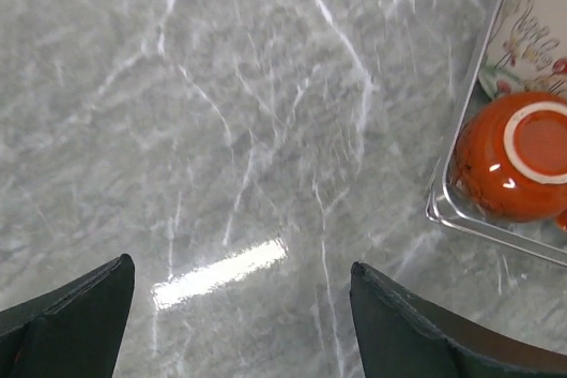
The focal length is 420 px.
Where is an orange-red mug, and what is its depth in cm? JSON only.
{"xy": [526, 161], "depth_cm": 23.8}
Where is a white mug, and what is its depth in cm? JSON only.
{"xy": [545, 38], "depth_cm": 23.5}
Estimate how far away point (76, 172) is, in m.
0.358
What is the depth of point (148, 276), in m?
0.340
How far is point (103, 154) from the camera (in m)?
0.358
